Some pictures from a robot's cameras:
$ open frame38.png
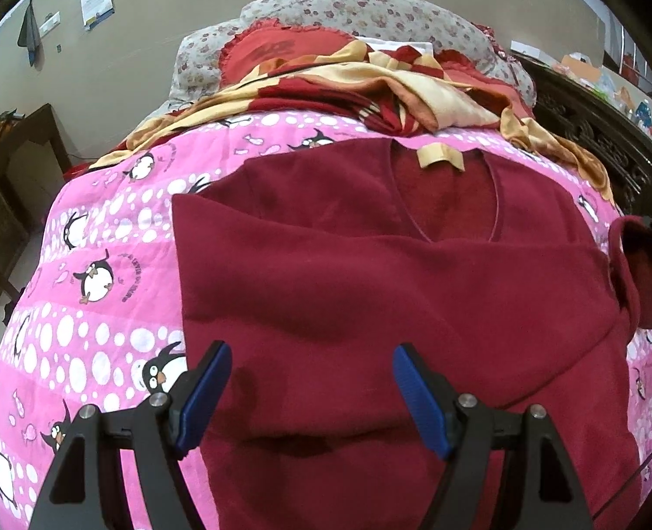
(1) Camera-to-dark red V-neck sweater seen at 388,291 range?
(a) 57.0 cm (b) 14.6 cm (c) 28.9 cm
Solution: b
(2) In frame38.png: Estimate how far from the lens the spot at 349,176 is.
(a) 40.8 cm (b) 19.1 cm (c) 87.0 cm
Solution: b
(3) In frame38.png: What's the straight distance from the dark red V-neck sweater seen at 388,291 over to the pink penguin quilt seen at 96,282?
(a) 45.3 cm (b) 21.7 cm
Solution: b
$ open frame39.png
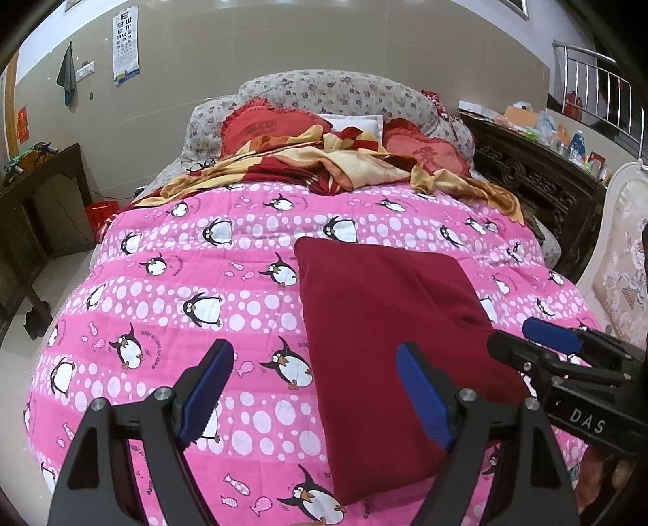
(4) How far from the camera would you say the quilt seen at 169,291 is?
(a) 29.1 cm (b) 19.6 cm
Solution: a
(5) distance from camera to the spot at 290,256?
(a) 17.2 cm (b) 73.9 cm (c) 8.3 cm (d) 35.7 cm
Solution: d
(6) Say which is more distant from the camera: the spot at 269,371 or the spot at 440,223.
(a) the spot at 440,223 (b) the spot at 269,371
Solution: a
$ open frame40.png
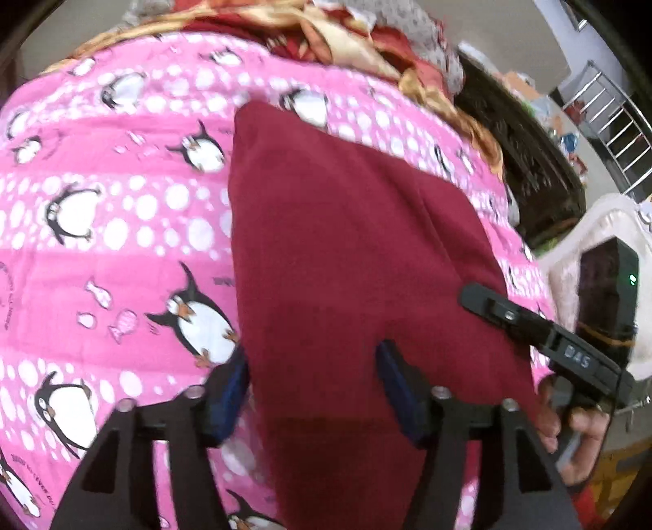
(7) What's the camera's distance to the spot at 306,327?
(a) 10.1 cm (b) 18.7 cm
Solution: a
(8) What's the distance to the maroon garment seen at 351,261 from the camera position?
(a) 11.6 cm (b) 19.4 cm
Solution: a
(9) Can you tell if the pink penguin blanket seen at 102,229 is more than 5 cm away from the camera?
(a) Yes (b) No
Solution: a
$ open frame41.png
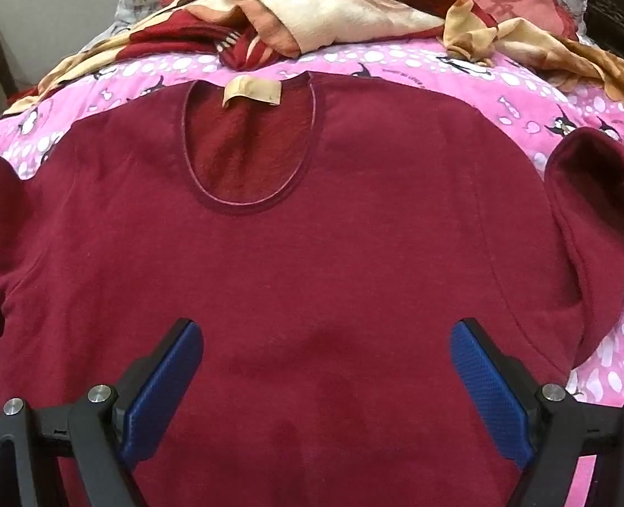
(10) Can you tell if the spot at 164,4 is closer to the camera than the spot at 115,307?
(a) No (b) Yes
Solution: a
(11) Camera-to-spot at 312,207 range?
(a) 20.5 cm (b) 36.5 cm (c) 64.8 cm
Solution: a
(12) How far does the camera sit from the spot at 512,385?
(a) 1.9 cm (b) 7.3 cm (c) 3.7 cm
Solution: b
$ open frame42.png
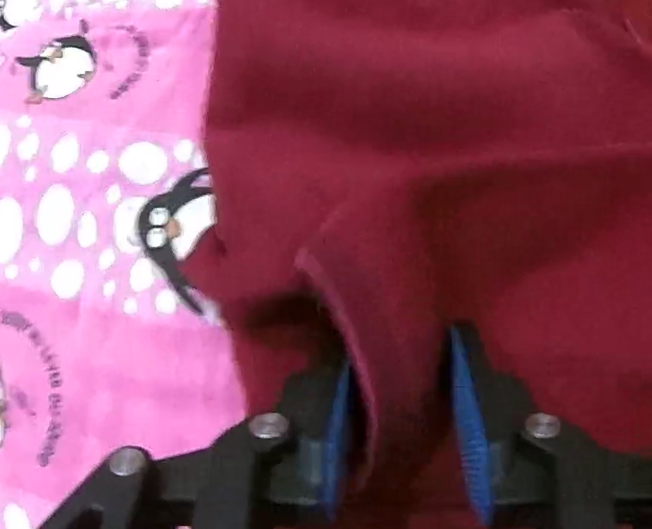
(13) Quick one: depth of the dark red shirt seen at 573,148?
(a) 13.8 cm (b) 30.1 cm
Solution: a
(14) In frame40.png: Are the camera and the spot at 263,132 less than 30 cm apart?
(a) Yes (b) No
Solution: a
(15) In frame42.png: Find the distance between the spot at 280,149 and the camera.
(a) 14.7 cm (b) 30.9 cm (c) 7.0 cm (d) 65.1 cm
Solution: a
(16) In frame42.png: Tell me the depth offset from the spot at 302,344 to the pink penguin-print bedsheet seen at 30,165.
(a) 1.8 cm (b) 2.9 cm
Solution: b
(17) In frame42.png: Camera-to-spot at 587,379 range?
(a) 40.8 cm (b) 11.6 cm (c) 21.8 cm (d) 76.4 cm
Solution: b
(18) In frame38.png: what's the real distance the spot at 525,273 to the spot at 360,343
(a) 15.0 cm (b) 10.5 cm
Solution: a
